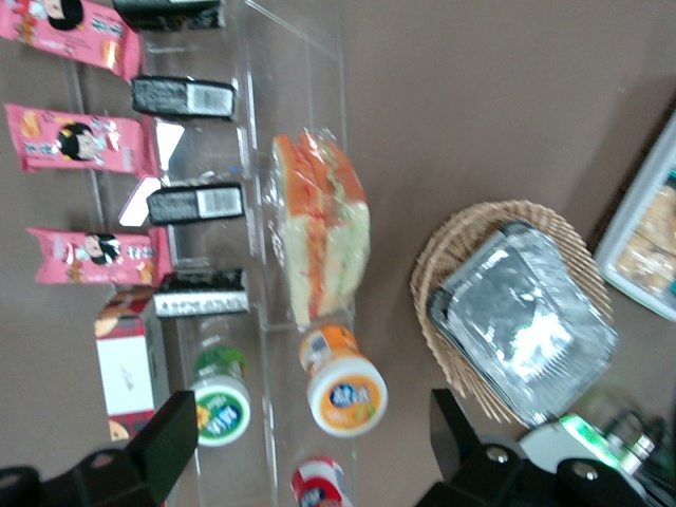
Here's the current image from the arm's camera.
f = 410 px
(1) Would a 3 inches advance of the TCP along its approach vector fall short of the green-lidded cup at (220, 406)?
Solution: Yes
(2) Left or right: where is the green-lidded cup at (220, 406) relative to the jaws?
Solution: left
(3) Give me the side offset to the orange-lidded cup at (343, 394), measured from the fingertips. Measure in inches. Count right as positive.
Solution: 0.4
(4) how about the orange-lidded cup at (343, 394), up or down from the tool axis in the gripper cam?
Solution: down
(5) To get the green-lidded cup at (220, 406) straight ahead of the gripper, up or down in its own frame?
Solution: down
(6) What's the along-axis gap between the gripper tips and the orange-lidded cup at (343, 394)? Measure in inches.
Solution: 4.6
